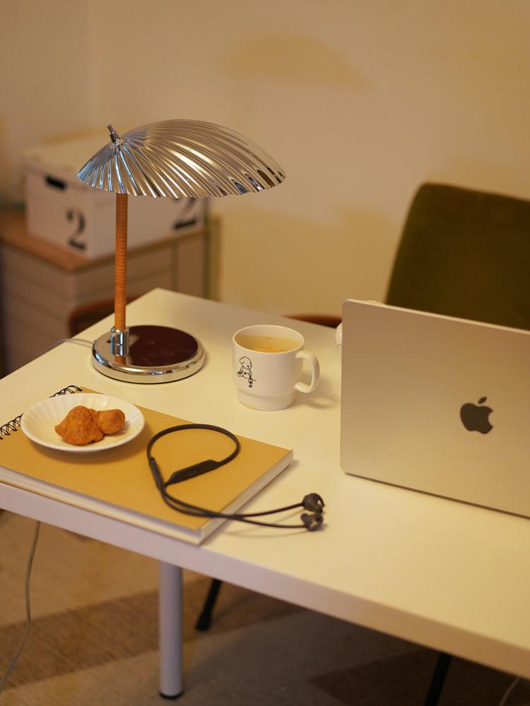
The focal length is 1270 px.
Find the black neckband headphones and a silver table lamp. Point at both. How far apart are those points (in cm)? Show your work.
Black neckband headphones: at (212, 465), depth ≈ 132.9 cm
Silver table lamp: at (170, 177), depth ≈ 139.5 cm
Offset in the image plane ≈ 31.5 cm
Depth offset = 139.5 - 132.9 = 6.6 cm
Total distance = √(offset in the image plane² + depth offset²) = √(31.5² + 6.6²) = 32.2 cm
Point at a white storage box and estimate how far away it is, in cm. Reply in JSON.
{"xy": [93, 206], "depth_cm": 230.5}
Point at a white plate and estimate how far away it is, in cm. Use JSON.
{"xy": [63, 405], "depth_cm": 141.7}
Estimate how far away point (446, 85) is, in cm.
222.3
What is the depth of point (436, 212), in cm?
202.4
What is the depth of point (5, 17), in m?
2.430
